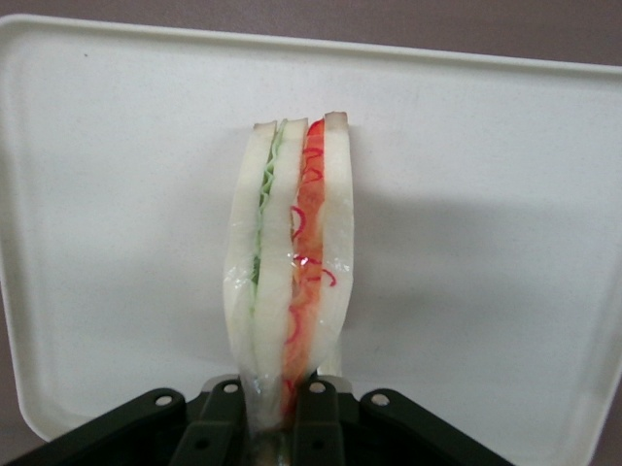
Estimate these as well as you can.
> Could you estimate how far the spot at pixel (270, 404) is from the camera (millimetres)? Use a full sentence.
The picture puts the spot at pixel (270, 404) at a depth of 119 mm.
> Could you estimate how far the spot at pixel (536, 187) is from the camera (millimetres)? Use a full sentence.
The picture puts the spot at pixel (536, 187) at a depth of 210 mm.
> Could you estimate how far the sandwich at pixel (290, 262) is from the camera (millimetres)? Use a full sentence.
The picture puts the sandwich at pixel (290, 262) at a depth of 141 mm.
> Could you estimate how far the spot at pixel (382, 49) is from the camera (millimetres)? Use a full sentence.
The picture puts the spot at pixel (382, 49) at a depth of 191 mm.
> Could you estimate how far the spot at pixel (423, 198) is from the camera (millimetres)? Use a full sentence.
The picture puts the spot at pixel (423, 198) at a depth of 213 mm.
> Could you estimate how far the spot at pixel (117, 158) is from the camera (millimetres)? Use a full sentence.
The picture puts the spot at pixel (117, 158) at a depth of 214 mm.
> What's the depth to the spot at pixel (117, 170) (millimetres)? Use a full sentence.
The spot at pixel (117, 170) sits 215 mm from the camera.
> Find out if the spot at pixel (535, 409) is farther than 170 mm from the camera
(Y/N)
Y.
